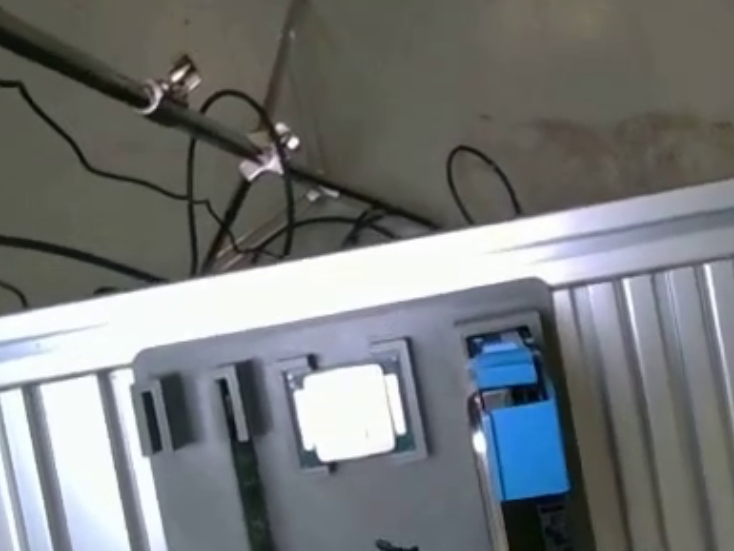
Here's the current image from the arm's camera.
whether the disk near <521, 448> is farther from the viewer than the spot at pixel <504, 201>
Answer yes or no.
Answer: No
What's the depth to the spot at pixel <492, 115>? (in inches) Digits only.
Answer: 47
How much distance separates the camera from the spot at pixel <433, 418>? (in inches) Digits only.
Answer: 14
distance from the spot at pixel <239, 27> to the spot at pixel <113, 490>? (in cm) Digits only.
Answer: 102
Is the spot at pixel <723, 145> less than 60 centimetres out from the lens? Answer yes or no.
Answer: No
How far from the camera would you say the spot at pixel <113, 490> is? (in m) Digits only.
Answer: 0.39
